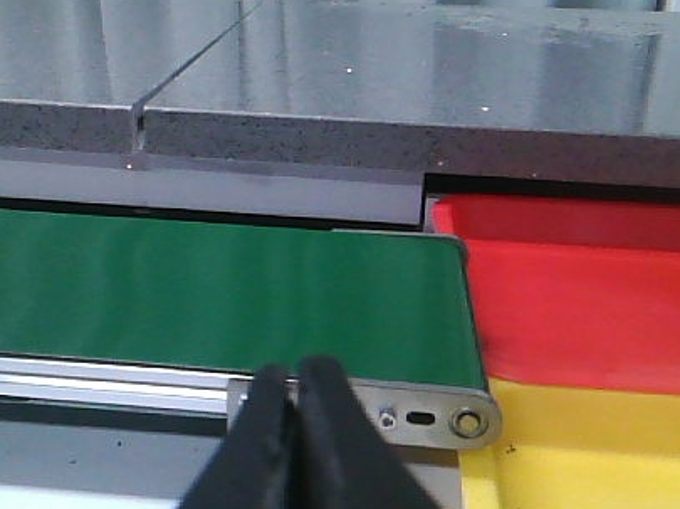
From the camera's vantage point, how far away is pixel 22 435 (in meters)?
0.415

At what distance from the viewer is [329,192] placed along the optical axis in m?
0.646

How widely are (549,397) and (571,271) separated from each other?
0.664ft

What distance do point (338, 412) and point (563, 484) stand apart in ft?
1.092

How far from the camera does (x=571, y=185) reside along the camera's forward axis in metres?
0.638

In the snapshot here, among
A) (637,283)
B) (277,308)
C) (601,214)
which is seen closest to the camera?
(277,308)

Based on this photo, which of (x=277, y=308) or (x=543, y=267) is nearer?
(x=277, y=308)

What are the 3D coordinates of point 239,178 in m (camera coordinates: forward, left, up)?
(0.644, 0.079, 0.059)

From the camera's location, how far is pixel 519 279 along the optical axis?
58.9 centimetres

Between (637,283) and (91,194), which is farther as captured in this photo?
(91,194)

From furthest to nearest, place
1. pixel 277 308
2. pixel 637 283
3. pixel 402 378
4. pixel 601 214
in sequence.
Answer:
pixel 601 214, pixel 637 283, pixel 277 308, pixel 402 378

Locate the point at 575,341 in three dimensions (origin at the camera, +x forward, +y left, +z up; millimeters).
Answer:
(517, -142, -52)

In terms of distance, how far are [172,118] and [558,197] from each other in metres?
0.299

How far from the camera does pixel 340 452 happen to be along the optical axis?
88 millimetres

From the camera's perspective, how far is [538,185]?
0.641 m

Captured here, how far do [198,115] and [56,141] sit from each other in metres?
0.116

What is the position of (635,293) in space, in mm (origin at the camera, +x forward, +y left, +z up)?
(580, -200, -25)

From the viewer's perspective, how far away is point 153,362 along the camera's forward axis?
35.5 cm

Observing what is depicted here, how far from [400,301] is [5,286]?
0.197 m

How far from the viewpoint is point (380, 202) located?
0.647 meters

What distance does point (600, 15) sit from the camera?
1.124m

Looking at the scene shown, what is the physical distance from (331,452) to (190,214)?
1.945 feet

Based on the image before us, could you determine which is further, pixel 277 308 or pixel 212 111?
pixel 212 111
